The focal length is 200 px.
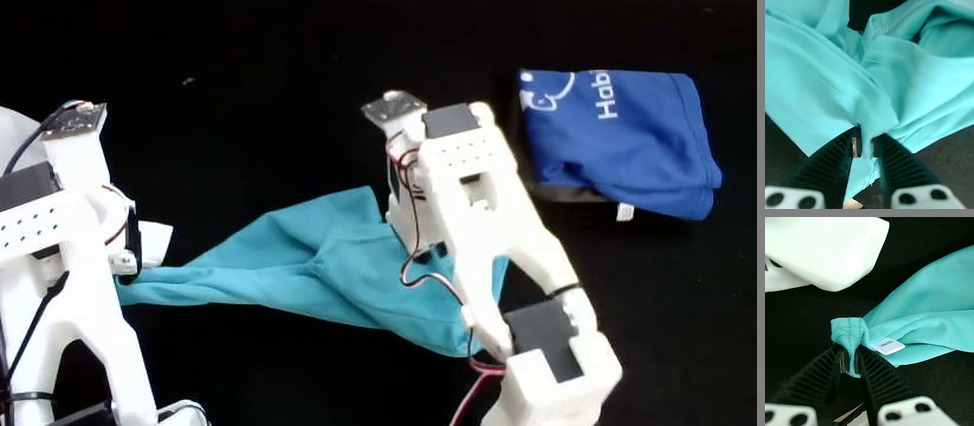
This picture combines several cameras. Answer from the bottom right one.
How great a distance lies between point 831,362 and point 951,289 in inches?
4.51

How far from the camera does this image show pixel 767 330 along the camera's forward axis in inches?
7.61

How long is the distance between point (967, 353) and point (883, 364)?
126 millimetres

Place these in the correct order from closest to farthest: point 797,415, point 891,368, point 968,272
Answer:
point 797,415, point 891,368, point 968,272

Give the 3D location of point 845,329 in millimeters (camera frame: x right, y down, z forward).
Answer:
(-16, 5, 129)

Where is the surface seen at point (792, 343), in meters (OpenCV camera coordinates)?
(-0.077, 0.022, 0.197)

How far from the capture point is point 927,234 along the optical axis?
6.33 inches

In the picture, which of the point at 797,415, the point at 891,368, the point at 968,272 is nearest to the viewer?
the point at 797,415

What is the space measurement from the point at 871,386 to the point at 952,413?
169 mm

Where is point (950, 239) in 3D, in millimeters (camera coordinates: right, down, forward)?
(66, -67, 162)

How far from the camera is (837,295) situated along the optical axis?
7.06 inches

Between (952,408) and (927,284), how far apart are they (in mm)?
141

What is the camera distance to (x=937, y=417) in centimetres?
7.3

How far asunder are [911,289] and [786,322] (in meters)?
0.121

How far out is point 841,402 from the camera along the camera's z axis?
0.216m

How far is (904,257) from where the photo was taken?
0.167 metres

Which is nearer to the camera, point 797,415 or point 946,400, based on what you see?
point 797,415

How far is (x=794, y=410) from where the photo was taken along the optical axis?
72mm

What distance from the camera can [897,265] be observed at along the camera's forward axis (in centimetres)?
16.9

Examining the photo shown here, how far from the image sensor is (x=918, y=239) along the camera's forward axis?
16.2cm

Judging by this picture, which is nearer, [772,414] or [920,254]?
[772,414]

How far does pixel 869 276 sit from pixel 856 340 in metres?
0.069
